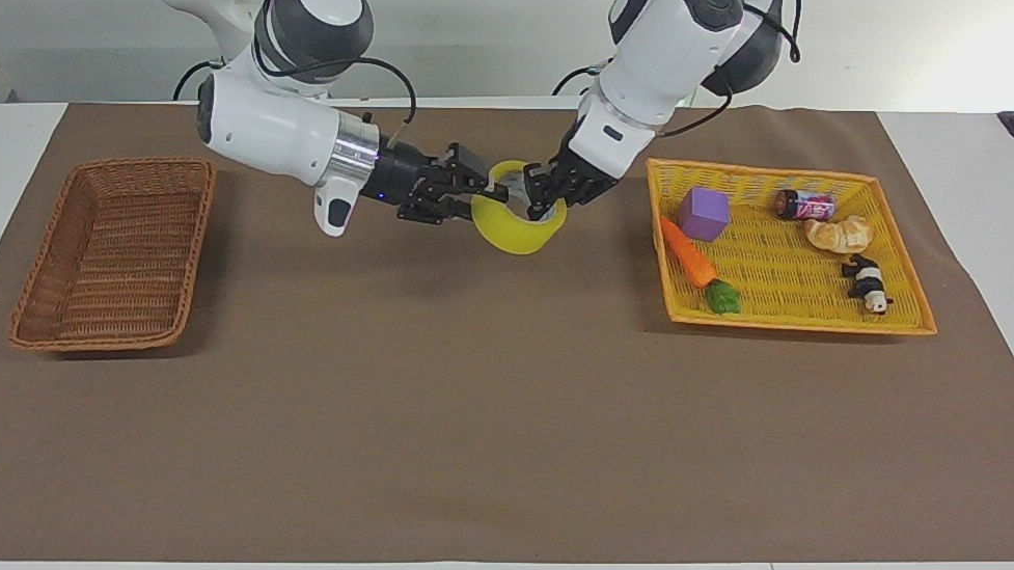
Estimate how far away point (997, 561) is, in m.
0.802
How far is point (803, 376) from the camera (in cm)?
93.5
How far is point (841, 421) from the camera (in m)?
0.900
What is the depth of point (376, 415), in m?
0.889
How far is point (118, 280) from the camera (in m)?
0.991
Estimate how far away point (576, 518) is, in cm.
81.6
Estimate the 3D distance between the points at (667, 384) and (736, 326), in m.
0.142
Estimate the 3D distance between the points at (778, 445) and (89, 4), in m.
1.900
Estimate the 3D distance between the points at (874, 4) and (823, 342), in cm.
134.5
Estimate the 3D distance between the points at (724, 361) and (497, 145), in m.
0.535
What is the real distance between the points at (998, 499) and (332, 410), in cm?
90.0
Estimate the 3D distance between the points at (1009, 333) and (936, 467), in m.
0.292
